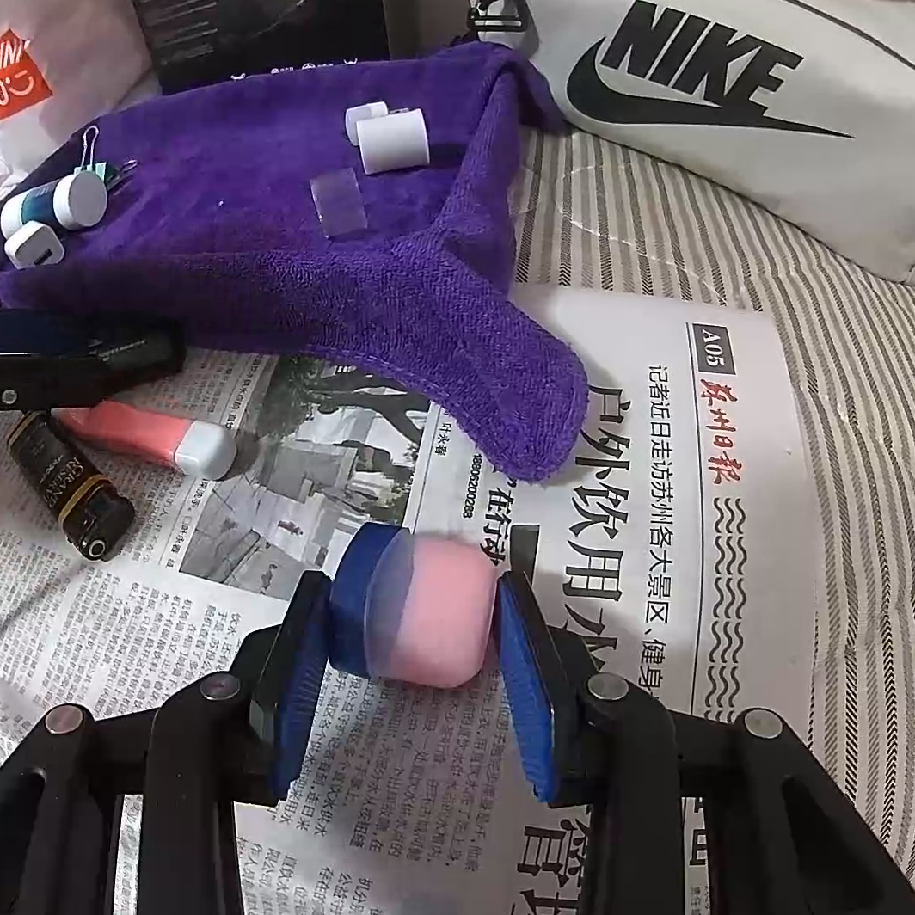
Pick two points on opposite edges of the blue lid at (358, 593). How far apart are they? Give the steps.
True span ≈ 3.4 cm
Edges: (340, 670), (375, 522)
Span in pixels = √((375 − 340)² + (670 − 522)²) = 152 px
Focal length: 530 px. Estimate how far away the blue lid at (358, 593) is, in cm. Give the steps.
Distance from the camera = focal length × true span / span in pixels = 530 × 3.4 / 152 = 11.9 cm
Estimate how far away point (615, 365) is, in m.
0.155
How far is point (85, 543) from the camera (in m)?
0.137
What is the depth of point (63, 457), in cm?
15.2
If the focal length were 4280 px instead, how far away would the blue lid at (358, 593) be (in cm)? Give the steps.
Distance from the camera = focal length × true span / span in pixels = 4280 × 3.4 / 152 = 95.7 cm
